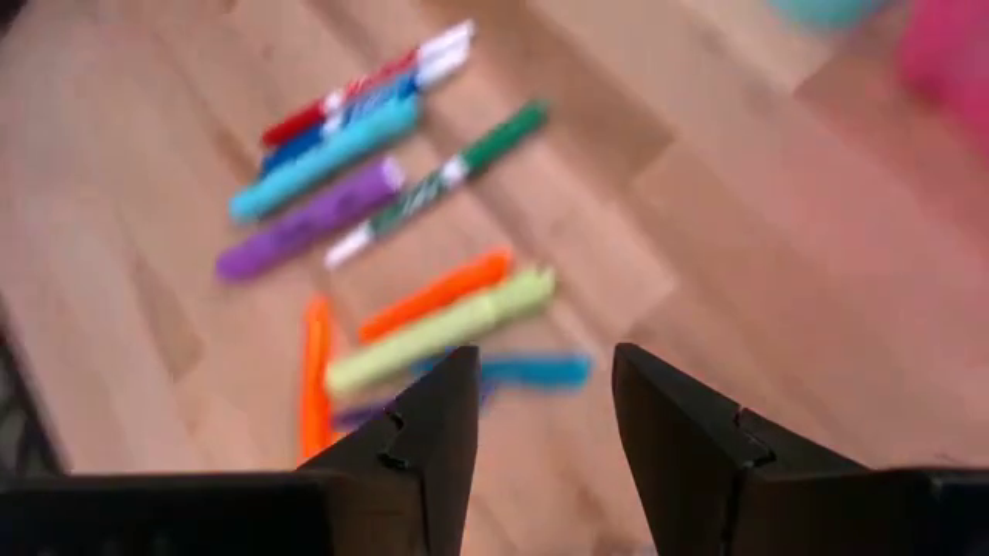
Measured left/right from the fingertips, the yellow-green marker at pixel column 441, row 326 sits 3.9 cm left.
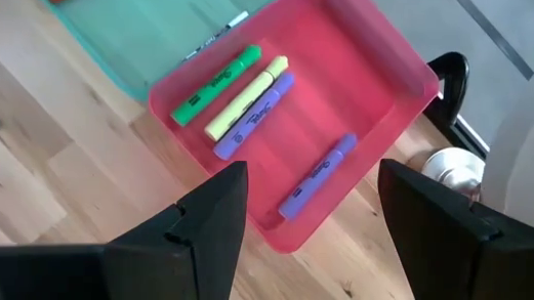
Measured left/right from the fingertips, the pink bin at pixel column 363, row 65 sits 8.7 cm right.
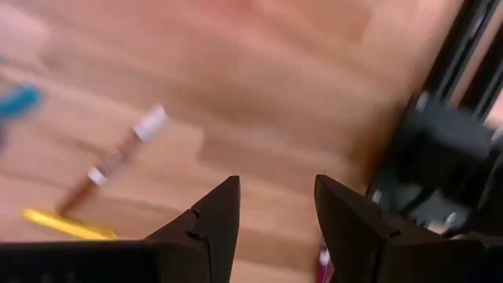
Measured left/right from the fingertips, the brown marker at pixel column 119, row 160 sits 13.7 cm left.
